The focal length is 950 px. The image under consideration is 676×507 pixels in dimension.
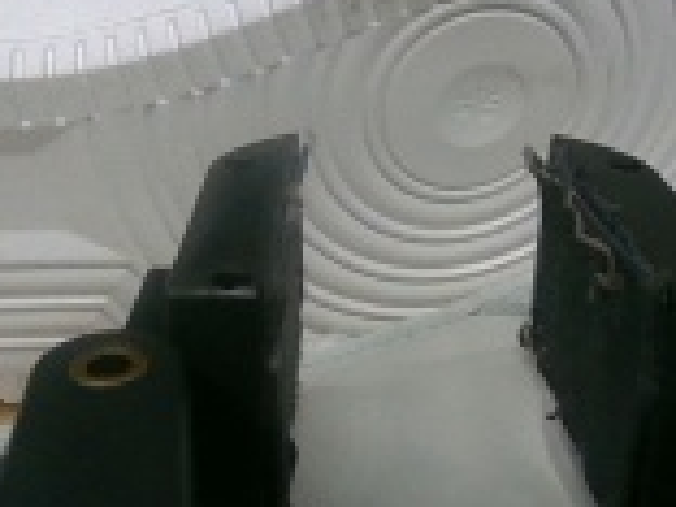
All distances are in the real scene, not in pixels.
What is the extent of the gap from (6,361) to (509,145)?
0.099 m

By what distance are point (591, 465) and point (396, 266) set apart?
0.292ft

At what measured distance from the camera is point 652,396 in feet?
0.254

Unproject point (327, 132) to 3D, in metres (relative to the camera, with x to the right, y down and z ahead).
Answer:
(-0.002, -0.020, 0.155)

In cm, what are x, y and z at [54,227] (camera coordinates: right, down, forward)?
(-4.7, -0.4, 15.5)

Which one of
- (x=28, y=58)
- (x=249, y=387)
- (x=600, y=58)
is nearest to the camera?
(x=249, y=387)

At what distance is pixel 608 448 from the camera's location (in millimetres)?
85

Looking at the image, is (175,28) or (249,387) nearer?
(249,387)

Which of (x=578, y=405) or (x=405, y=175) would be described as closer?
(x=578, y=405)

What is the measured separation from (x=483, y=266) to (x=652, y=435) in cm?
10.4

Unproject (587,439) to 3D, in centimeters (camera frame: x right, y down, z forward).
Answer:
(2.4, 1.7, 9.1)

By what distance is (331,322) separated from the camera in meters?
0.179

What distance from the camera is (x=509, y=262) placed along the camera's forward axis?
0.183m

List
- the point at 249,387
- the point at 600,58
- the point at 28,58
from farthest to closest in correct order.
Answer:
the point at 600,58 → the point at 28,58 → the point at 249,387

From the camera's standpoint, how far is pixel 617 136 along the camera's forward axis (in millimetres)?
175

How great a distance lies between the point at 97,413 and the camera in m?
0.067

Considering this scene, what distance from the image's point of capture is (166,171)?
5.95 inches

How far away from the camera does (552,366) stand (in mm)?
101

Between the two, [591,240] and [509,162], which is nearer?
[591,240]

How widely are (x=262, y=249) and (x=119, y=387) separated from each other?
19mm

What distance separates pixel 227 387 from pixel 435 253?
0.103 m

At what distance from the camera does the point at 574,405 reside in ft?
0.309
